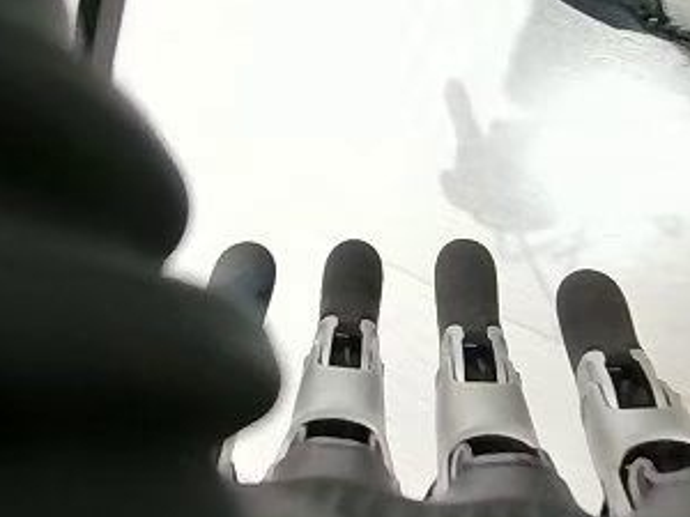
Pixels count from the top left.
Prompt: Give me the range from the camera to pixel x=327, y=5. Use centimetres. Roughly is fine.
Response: 60 centimetres

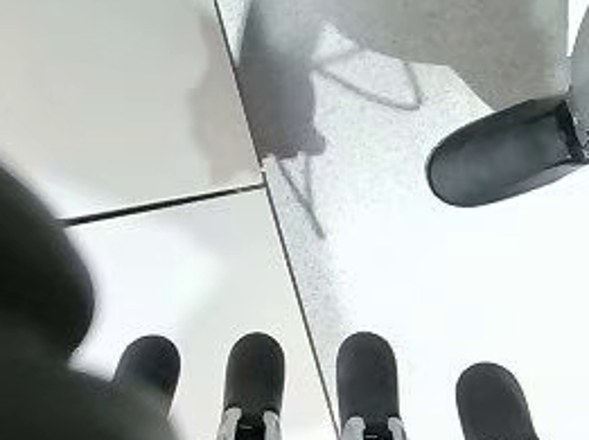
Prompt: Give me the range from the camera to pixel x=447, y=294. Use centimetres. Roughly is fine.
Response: 59 centimetres

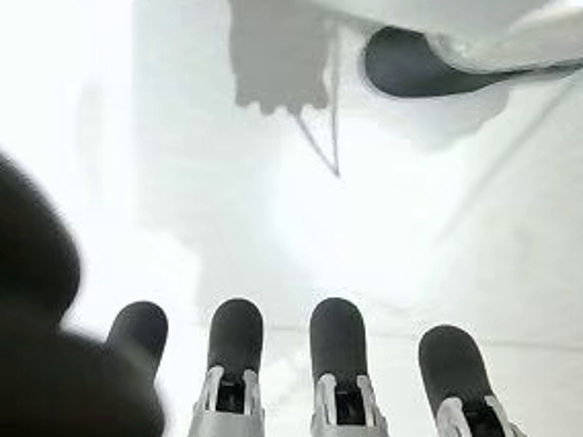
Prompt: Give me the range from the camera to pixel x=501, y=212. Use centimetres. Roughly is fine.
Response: 54 centimetres

